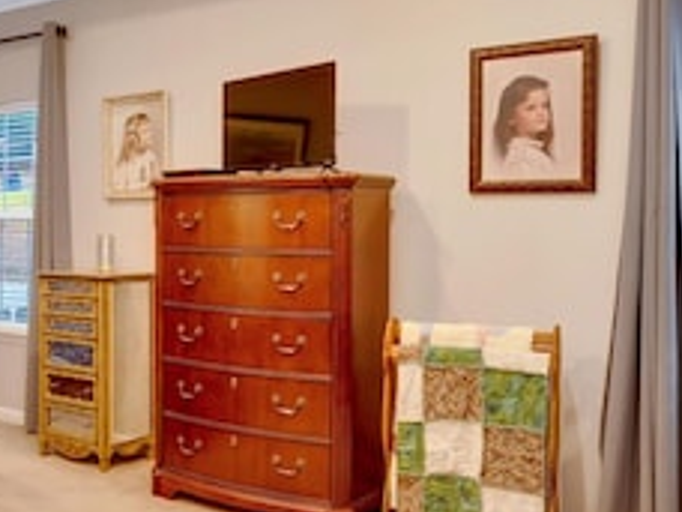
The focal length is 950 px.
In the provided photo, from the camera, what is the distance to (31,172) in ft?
18.5

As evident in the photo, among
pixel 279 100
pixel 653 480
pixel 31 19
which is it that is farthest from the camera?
pixel 31 19

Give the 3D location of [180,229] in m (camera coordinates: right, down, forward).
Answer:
(-0.74, -0.12, 4.25)

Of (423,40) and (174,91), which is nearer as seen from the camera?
(423,40)

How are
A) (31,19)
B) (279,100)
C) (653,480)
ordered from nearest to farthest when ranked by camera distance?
(653,480), (279,100), (31,19)

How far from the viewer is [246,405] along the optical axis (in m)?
4.08

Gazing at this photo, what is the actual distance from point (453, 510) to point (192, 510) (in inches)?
45.4

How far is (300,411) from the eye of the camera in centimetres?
395

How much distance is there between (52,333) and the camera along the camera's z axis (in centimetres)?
494

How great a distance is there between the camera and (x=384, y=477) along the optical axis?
4044 millimetres

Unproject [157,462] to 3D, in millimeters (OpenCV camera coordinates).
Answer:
(-869, 963, 4366)

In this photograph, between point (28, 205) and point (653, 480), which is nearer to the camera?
point (653, 480)

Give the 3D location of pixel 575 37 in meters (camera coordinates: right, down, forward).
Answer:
(0.86, -0.83, 3.85)

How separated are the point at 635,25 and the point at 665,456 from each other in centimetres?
153

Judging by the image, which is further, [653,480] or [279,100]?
[279,100]

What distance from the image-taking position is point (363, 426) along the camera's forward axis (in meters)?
4.09

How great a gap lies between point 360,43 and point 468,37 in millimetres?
509

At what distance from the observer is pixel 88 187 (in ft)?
17.5

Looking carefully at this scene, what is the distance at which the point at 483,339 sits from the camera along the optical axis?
3.76 m

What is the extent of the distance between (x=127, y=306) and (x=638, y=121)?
2.72 m

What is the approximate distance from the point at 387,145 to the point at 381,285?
62 centimetres

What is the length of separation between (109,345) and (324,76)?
1761 mm

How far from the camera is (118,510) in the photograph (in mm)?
4110
